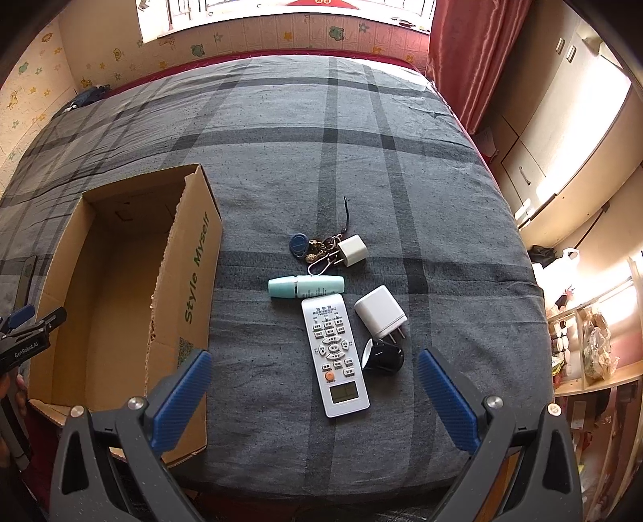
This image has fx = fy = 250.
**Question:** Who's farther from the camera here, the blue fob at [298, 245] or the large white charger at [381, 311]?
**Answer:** The blue fob

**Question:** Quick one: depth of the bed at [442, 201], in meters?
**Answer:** 0.369 meters

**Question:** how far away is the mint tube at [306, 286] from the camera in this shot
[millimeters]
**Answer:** 280 millimeters

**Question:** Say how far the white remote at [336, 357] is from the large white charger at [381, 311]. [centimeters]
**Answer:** 7.1 centimeters

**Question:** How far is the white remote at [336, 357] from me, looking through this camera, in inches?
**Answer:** 9.9 inches

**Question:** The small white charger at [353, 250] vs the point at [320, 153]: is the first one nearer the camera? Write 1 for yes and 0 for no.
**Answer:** 1

